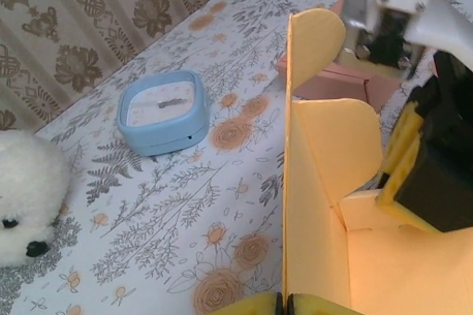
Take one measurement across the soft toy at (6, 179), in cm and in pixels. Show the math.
Physical span ~ 12.3 cm
Edges: (6, 130), (6, 266)
Apparent span = 266 - 130 = 136 px
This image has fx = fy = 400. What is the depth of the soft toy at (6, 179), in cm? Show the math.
Depth = focal length * physical span / apparent span = 400 * 12.3 / 136 = 36.2 cm
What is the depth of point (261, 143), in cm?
39.3
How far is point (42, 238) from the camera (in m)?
0.372
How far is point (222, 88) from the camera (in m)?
0.474
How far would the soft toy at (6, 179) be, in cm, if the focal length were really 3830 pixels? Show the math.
Depth = focal length * physical span / apparent span = 3830 * 12.3 / 136 = 346.4 cm
